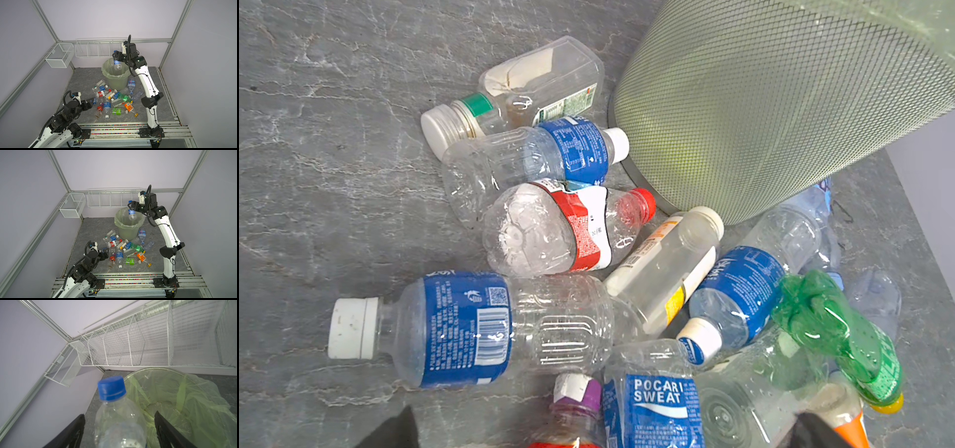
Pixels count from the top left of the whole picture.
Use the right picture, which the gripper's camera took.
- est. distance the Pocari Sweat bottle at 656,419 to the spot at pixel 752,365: 10.3 centimetres.
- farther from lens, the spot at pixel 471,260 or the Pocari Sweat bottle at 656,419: The spot at pixel 471,260.
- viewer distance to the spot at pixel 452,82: 36.1 centimetres.
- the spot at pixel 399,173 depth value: 30.3 centimetres.
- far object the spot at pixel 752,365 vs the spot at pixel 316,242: The spot at pixel 752,365.
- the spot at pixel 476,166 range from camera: 26.7 centimetres.
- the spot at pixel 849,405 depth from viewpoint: 34.3 centimetres.
